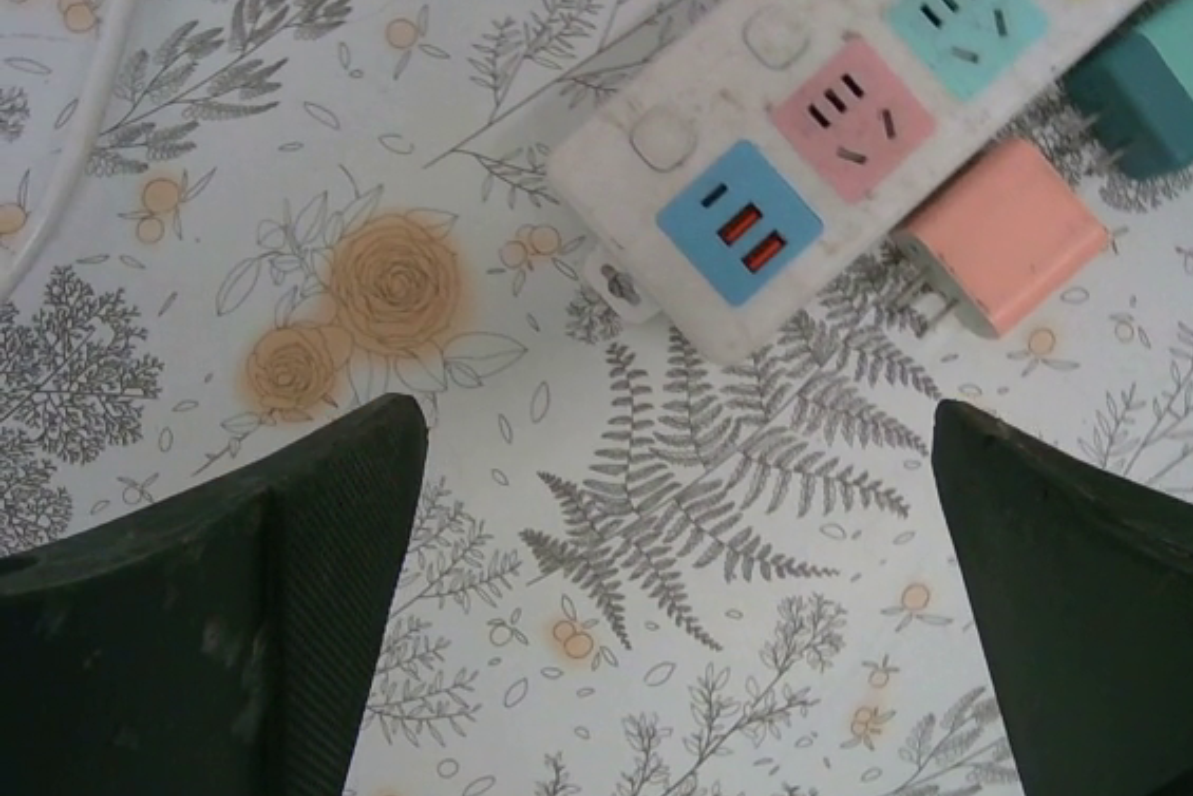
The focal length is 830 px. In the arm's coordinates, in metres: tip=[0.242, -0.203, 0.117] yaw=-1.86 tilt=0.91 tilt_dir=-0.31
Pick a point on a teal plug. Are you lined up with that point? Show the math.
Teal plug: pixel (1175, 85)
Where the gripper would land if lowered vertically: (671, 384)
Error right in the picture ~ 0.141 m
Error up in the picture ~ 0.085 m
Picture right, in the arm's axes = (cos(yaw), sin(yaw)) = (cos(-1.86), sin(-1.86)) = (-0.285, -0.958)
Picture up, in the arm's axes = (-sin(yaw), cos(yaw)) = (0.958, -0.285)
Move = error right * picture right + error up * picture up = 0.141 * (-0.285, -0.958) + 0.085 * (0.958, -0.285) = (0.041, -0.159) m
Target = tip + move = (0.242, -0.203) + (0.041, -0.159) = (0.283, -0.362) m
Length of the move = sqrt(0.041**2 + (-0.159)**2) = 0.164 m
Lined up (within 0.02 m)? 0.164 >= 0.02, so no
